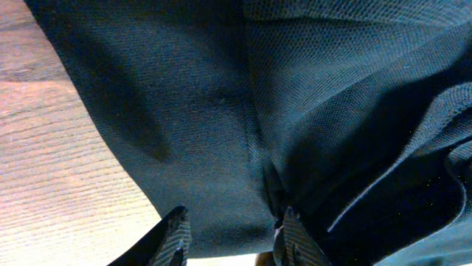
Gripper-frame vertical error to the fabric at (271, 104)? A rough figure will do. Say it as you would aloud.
up by thirty-nine millimetres
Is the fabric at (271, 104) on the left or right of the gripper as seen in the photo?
right
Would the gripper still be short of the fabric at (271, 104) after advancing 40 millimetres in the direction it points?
no
